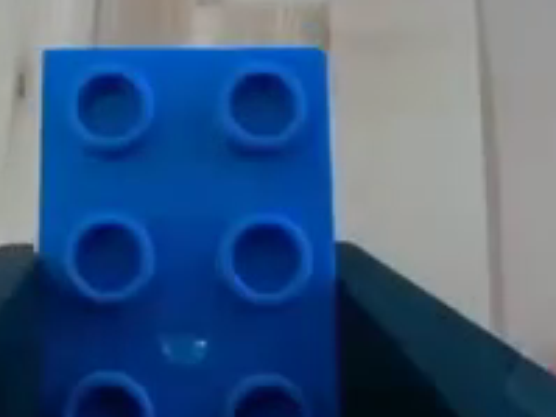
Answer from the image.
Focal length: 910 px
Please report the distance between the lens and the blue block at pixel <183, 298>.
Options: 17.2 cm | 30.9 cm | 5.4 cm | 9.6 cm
9.6 cm
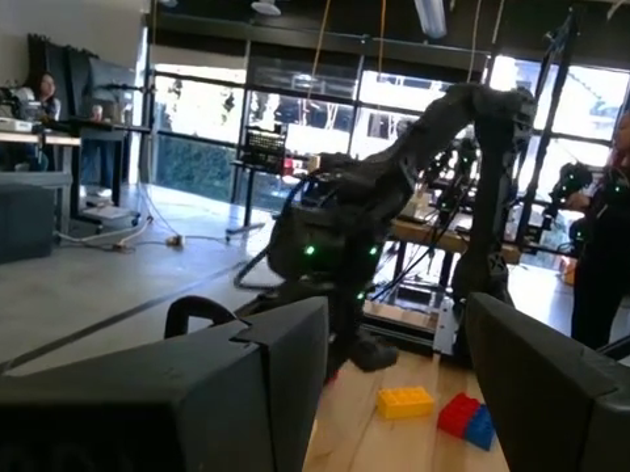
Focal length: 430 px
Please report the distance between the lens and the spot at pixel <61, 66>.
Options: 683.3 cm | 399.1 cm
399.1 cm
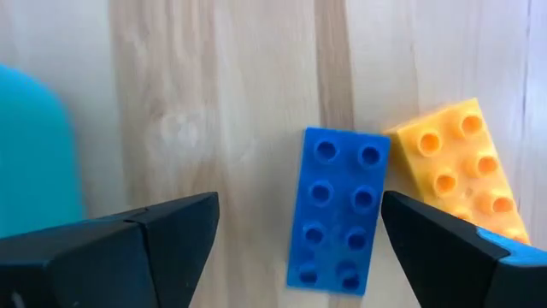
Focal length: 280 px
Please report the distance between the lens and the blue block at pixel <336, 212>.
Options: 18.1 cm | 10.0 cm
10.0 cm
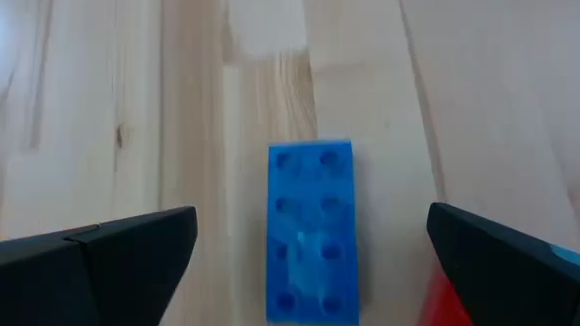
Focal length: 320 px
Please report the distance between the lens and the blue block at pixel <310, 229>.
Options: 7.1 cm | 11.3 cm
11.3 cm
